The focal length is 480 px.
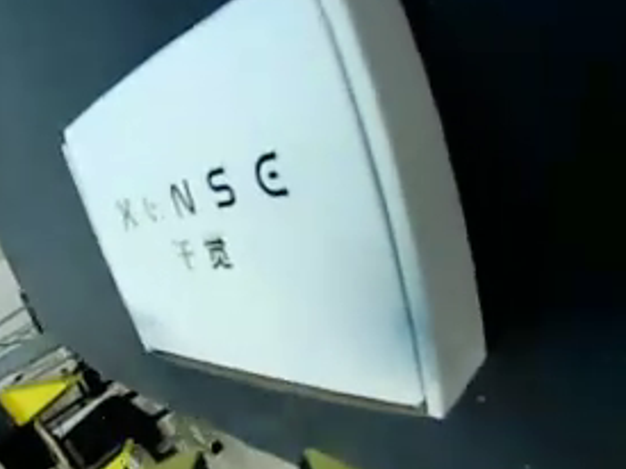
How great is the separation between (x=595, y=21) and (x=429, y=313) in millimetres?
100

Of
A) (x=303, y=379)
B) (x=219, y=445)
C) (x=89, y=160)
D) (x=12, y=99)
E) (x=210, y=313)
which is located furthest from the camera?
(x=219, y=445)

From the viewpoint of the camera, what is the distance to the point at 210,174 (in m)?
0.174

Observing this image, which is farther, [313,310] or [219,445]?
[219,445]

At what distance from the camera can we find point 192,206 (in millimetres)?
189

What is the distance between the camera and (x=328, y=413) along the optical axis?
252mm

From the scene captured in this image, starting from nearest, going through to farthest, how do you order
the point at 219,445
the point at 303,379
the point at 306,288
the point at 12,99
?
1. the point at 306,288
2. the point at 303,379
3. the point at 12,99
4. the point at 219,445

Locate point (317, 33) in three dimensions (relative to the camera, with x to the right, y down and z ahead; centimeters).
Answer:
(0.3, -5.5, 12.2)

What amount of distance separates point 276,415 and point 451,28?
0.800 feet

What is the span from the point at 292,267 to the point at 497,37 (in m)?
0.102

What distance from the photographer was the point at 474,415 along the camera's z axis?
0.187 meters

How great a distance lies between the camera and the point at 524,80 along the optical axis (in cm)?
12.9

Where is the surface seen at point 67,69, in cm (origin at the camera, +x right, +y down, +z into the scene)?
(-17.2, -12.3, 29.7)

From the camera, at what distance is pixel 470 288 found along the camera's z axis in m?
0.157

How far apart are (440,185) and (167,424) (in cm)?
271.1

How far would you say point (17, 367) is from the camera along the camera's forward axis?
5.045ft

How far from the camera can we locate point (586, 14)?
0.355 feet

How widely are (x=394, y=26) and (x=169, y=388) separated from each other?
0.353 metres

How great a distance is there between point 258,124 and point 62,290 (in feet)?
1.462

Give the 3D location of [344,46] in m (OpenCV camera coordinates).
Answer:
(0.010, -0.050, 0.121)

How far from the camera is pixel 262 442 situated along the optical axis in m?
0.315

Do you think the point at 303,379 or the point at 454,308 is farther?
the point at 303,379

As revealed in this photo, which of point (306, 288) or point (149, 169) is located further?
point (149, 169)
